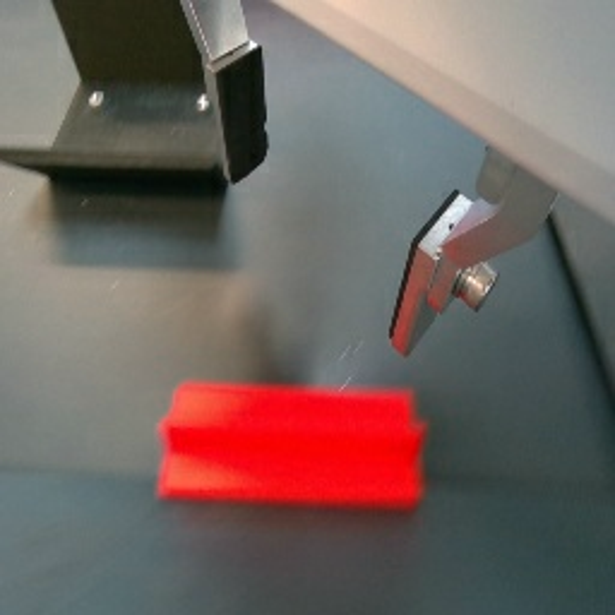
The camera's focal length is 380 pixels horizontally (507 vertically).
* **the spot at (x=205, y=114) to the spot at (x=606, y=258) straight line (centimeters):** 25.4
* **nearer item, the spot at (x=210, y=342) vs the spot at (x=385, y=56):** spot at (x=385, y=56)
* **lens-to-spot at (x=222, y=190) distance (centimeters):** 24.2
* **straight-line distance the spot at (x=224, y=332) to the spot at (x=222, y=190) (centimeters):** 8.0
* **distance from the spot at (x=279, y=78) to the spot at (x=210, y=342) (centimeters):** 18.3
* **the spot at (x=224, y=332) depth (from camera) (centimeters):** 19.9
